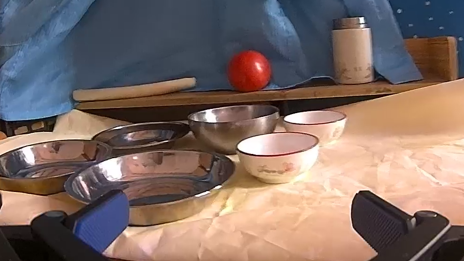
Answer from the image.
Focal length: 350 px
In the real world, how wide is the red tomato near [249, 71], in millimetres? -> About 72 millimetres
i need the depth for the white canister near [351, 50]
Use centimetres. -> About 54.5 centimetres
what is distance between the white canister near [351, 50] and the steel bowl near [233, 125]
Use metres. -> About 0.247 metres
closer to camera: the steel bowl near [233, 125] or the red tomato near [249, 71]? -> The steel bowl
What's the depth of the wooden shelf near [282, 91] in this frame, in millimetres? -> About 559 millimetres
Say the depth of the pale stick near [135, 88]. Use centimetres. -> About 62.3 centimetres
